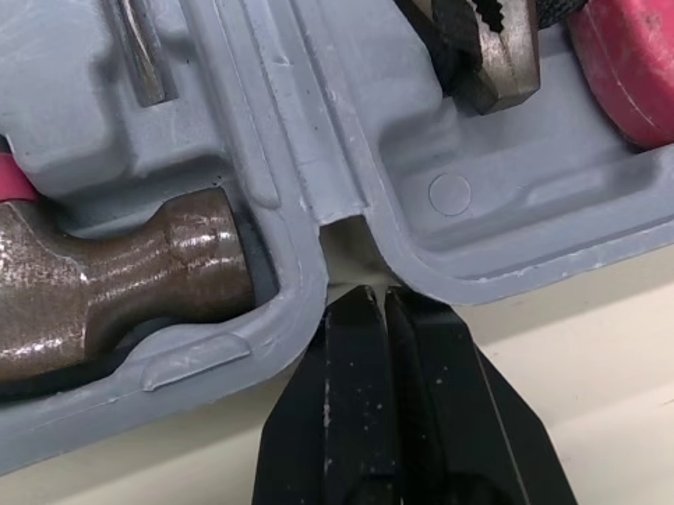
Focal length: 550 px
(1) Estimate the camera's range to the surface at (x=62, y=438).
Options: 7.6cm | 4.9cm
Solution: 7.6cm
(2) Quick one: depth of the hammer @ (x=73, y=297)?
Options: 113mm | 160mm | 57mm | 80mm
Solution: 80mm
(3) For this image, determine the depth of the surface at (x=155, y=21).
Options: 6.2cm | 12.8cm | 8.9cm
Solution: 8.9cm
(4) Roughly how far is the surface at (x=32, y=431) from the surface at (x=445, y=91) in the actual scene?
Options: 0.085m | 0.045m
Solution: 0.085m
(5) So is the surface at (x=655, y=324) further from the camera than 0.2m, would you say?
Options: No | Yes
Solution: No
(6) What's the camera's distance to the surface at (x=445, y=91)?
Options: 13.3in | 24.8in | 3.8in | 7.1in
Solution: 3.8in
